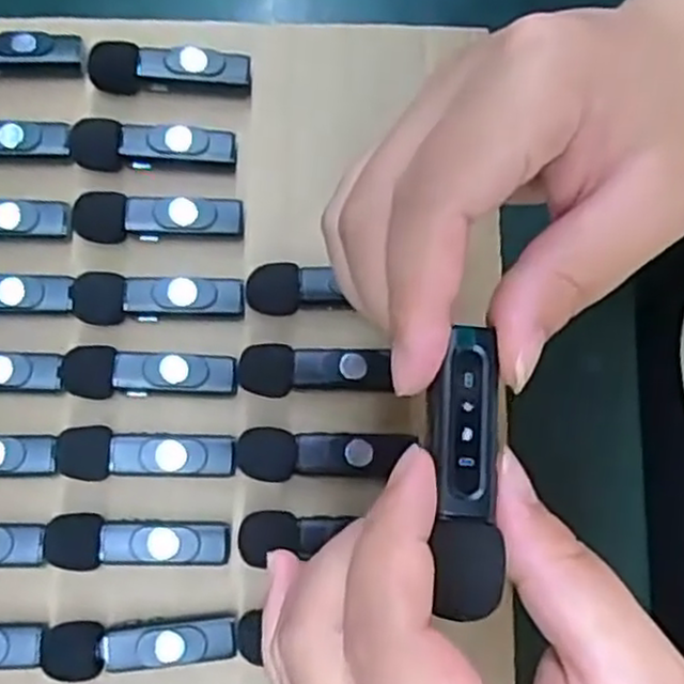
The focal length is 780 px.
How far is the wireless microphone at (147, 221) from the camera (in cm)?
30.2
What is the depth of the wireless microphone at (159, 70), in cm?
31.5
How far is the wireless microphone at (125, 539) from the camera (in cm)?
27.8
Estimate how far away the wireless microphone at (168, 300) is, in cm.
29.7
